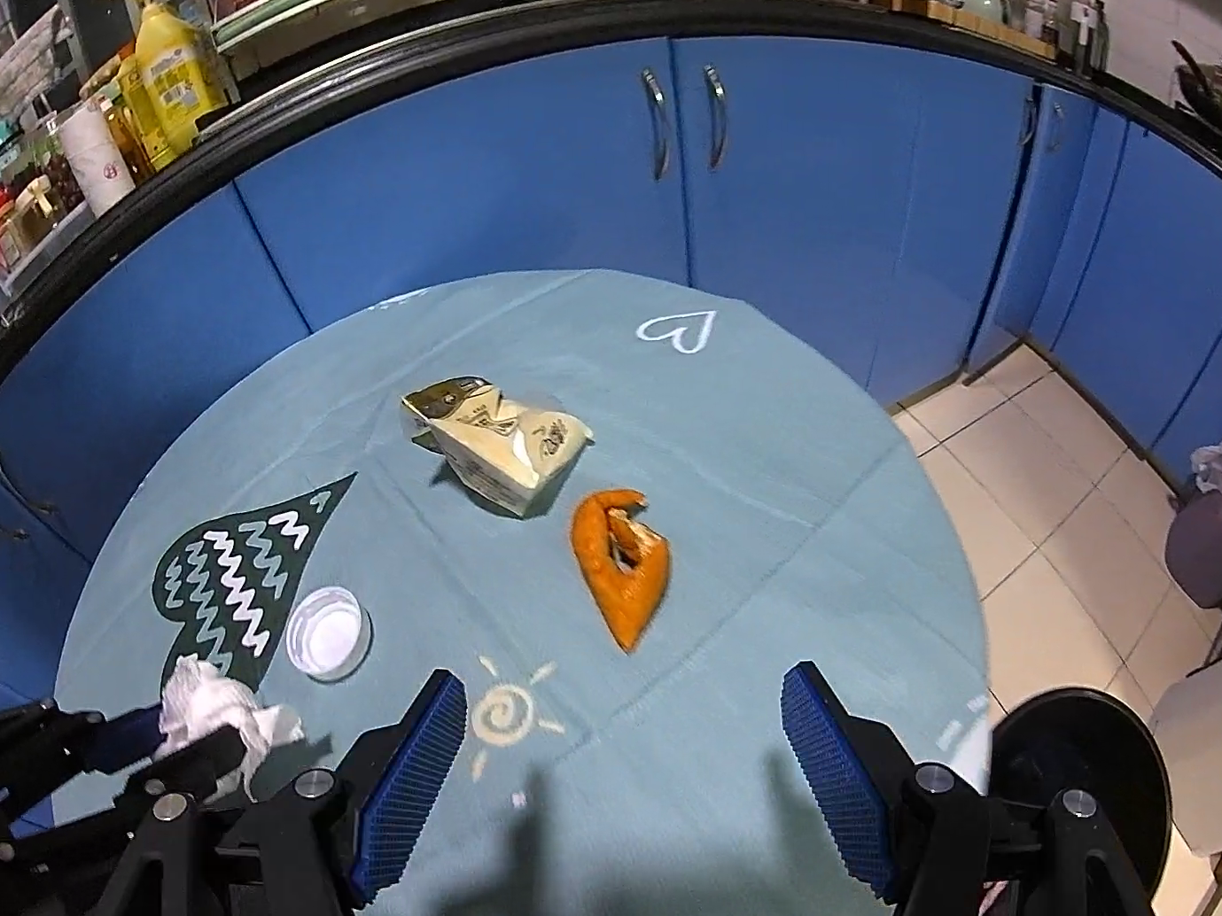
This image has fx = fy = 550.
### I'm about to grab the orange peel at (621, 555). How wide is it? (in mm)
35

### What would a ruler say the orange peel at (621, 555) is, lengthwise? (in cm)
5.2

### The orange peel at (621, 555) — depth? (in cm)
21.5

